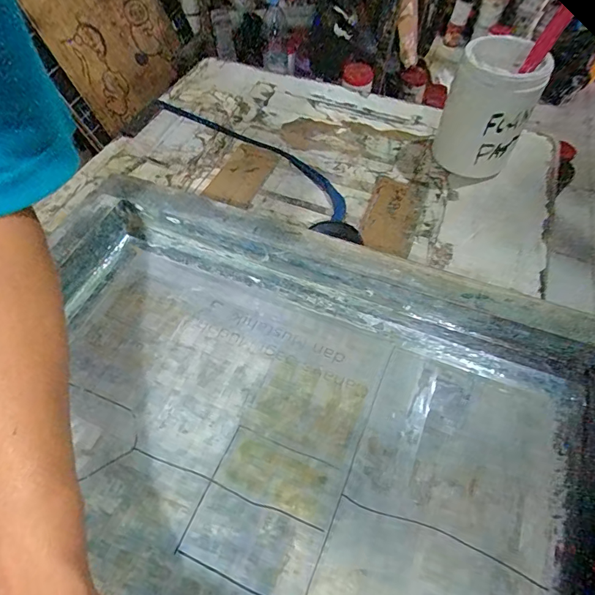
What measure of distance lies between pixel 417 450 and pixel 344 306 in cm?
15.1

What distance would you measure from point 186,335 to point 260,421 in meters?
0.114

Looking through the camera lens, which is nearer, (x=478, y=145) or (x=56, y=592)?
(x=56, y=592)

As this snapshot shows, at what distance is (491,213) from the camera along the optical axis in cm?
53.8

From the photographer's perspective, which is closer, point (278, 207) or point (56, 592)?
point (56, 592)

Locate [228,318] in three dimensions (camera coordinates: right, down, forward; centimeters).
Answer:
(-6.9, 2.1, 42.0)

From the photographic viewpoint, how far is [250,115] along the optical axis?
64.9cm

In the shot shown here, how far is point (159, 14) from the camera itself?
161.8 centimetres

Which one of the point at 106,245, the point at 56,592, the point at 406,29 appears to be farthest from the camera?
the point at 406,29

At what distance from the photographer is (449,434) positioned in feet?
1.191

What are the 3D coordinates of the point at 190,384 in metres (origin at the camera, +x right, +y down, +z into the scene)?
(-0.098, 0.080, 0.385)

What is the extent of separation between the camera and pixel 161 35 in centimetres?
164.4

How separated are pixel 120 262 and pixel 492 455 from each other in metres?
0.410

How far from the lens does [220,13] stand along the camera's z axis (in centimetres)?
158.8

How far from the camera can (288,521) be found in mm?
329

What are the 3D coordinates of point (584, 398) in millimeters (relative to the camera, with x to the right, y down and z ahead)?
(257, 90, 373)

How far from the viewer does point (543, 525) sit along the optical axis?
0.324 m

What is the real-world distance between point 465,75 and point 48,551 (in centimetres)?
59.2

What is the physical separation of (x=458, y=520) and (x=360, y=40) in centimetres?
163.4

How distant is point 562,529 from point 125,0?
6.190 feet

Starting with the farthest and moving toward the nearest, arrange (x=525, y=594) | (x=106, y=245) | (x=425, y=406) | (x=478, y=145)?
(x=478, y=145)
(x=106, y=245)
(x=425, y=406)
(x=525, y=594)

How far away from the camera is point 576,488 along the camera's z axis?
336 mm

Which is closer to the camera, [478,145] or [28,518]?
[28,518]
